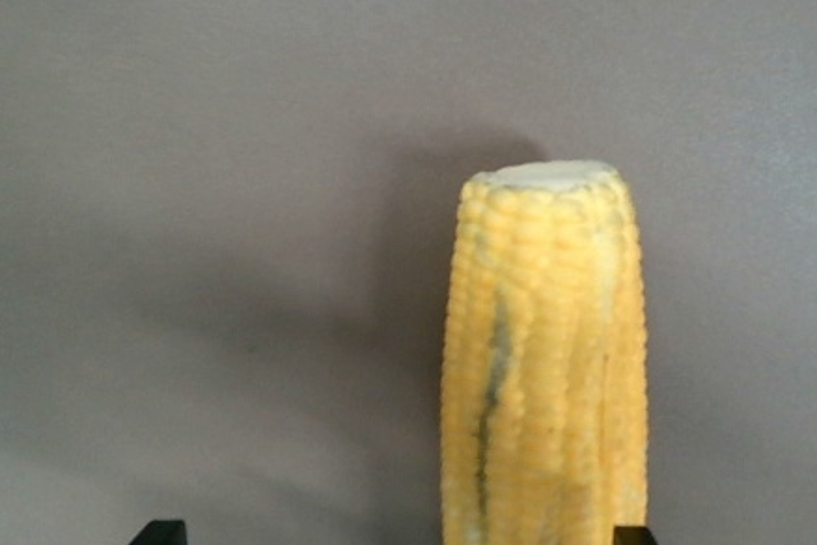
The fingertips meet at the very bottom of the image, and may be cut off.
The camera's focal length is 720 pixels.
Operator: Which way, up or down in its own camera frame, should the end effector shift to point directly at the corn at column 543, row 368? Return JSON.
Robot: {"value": "up"}
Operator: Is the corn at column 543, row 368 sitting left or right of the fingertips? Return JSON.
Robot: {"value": "right"}
